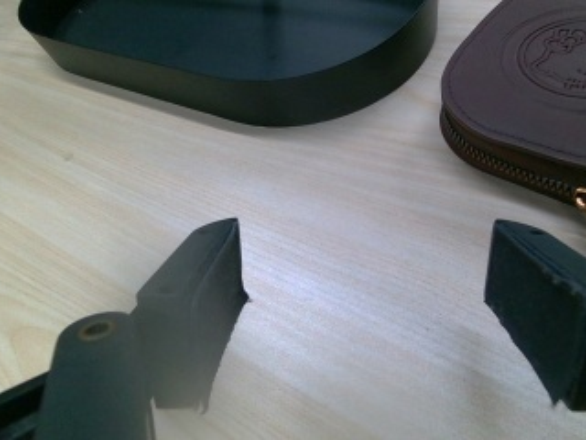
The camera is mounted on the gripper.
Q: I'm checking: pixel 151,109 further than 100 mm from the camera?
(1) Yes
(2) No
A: (1)
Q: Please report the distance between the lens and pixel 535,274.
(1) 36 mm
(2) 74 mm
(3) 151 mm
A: (2)
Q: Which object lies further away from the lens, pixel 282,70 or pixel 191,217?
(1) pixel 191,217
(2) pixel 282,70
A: (2)
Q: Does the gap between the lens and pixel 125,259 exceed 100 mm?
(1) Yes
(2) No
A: (1)
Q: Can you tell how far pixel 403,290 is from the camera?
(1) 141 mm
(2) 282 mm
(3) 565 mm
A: (1)
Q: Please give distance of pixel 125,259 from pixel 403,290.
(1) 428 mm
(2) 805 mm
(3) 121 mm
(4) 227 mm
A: (3)
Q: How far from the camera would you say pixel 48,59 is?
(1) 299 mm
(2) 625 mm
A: (1)
